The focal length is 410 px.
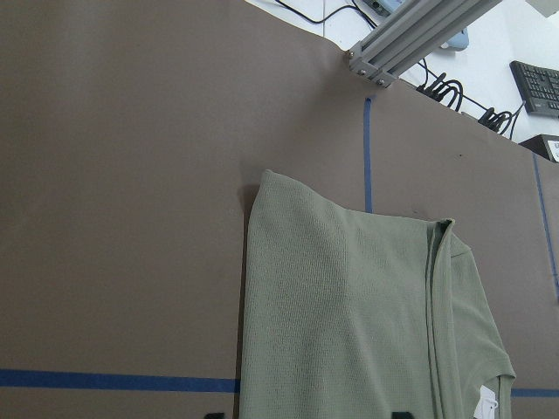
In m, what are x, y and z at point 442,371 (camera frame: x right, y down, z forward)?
(0.181, 0.178, 0.451)

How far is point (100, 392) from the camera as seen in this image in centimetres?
27.7

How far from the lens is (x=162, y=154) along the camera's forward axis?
353 millimetres

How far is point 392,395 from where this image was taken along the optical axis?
1.330 ft

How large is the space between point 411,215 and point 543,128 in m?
0.765

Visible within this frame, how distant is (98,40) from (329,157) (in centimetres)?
25.5

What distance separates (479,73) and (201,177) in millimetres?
830

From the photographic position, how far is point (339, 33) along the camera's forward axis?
70.9cm

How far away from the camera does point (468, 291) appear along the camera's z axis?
0.517m

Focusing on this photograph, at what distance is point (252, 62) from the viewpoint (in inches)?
17.27

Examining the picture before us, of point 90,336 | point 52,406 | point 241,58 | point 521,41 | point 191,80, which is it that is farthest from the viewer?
point 521,41

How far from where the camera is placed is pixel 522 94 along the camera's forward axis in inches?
40.03

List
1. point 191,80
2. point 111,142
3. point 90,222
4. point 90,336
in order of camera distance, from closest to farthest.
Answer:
point 90,336, point 90,222, point 111,142, point 191,80

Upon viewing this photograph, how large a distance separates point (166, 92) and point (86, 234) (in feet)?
0.494

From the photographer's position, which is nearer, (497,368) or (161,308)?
(161,308)

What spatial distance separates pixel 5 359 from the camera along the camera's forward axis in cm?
25.6

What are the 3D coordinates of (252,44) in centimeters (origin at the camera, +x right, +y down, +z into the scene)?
(-3.0, -18.4, 44.6)

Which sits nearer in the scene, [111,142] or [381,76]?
[111,142]

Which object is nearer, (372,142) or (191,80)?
(191,80)

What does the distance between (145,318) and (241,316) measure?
8.1 cm

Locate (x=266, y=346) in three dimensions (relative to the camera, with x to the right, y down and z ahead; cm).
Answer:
(-1.1, 11.6, 34.8)

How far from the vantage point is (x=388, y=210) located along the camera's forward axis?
485mm

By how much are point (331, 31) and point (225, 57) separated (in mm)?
347
